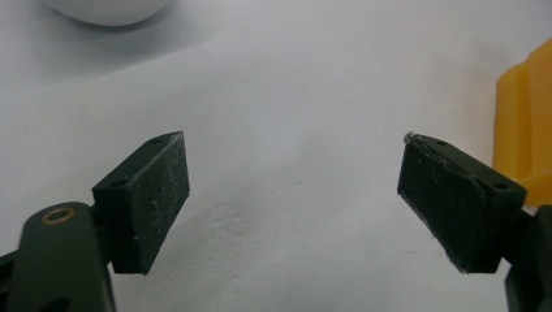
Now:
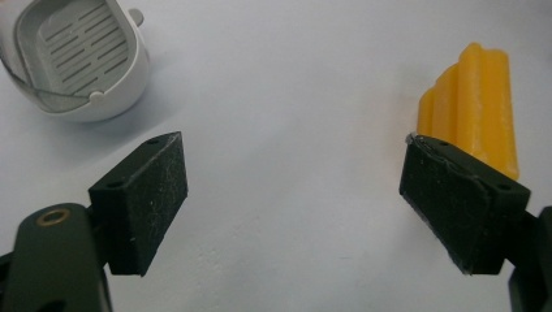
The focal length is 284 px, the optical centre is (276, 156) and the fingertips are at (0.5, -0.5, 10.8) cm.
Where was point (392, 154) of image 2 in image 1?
[468, 132]
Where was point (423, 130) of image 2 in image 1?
[510, 112]
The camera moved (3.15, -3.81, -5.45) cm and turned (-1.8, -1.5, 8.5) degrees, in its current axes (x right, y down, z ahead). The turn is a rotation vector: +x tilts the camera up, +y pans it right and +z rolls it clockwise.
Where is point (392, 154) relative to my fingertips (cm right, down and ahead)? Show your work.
Same point in image 1: (468, 132)
Lens distortion: small
Corrected for the turn = (468, 132) rotated by (1.8, 1.5, -8.5) degrees = (473, 93)
Shift in x = 473 - 392 = 81 px
Pixels from centre = 473 - 276 = 197 px
Depth = (focal length * move right - pixels from centre * move ahead) / shift = (284 * 3.15 - 197 * (-5.45)) / 81 = (894.6 - (-1073.65)) / 81 = 1968.25 / 81 = 24.3 cm
Right of the camera = (x - centre x) * depth / focal length = (392 - 276) * 24.3 / 284 = 9.9 cm
Down from the camera = (y - centre y) * depth / focal length = (154 - 156) * 24.3 / 284 = -0.2 cm
Offset = (right, down, depth) - fingertips = (9.9, -0.2, 24.3) - (0.5, -0.5, 10.8) = (9.4, 0.3, 13.5) cm
Would the fingertips close on that exact spot? no
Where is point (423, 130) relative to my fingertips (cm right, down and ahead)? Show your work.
Same point in image 1: (510, 112)
Lens distortion: small
Corrected for the turn = (510, 112) rotated by (1.8, 1.5, -8.5) degrees = (514, 66)
Shift in x = 514 - 423 = 91 px
Pixels from centre = 514 - 276 = 238 px
Depth = (focal length * move right - pixels from centre * move ahead) / shift = (284 * 3.15 - 238 * (-5.45)) / 91 = (894.6 - (-1297.1)) / 91 = 2191.7 / 91 = 24.1 cm
Right of the camera ~ 12.6 cm
Down from the camera ~ -2.2 cm
Offset = (right, down, depth) - fingertips = (12.6, -2.2, 24.1) - (0.5, -0.5, 10.8) = (12.1, -1.7, 13.3) cm
Would the fingertips close on that exact spot? no
